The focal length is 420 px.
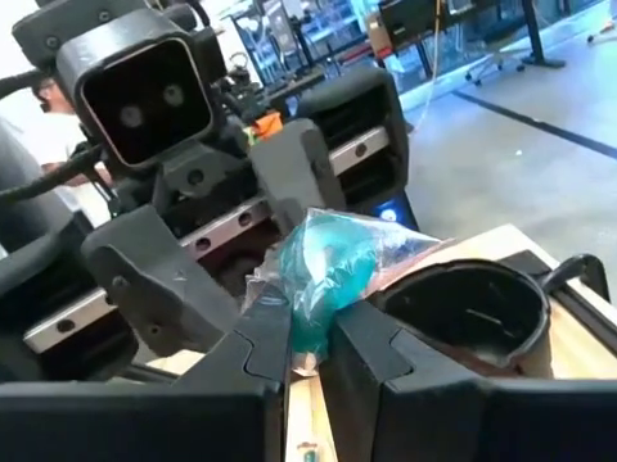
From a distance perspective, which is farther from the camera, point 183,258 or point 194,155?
point 194,155

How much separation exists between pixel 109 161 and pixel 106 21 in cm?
6.9

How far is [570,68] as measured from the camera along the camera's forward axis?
12.279 ft

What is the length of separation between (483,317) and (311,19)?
12.480 feet

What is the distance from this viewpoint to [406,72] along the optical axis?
4.128m

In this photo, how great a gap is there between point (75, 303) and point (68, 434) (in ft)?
0.461

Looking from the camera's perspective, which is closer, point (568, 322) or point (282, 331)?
point (282, 331)

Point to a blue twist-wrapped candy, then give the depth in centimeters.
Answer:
[330, 262], 8.6 centimeters

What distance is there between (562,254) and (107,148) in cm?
206.7

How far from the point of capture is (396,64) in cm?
407.0

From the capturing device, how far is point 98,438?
3.3 centimetres

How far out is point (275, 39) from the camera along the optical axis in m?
3.607

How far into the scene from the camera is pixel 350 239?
3.47 inches

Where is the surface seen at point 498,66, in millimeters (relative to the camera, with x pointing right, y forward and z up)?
(1829, 4197, 1604)

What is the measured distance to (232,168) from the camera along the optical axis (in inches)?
6.60

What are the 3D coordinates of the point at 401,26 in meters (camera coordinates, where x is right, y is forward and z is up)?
(0.834, 3.829, 1.852)

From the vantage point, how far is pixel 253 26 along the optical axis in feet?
11.674

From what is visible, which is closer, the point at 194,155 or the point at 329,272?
the point at 329,272
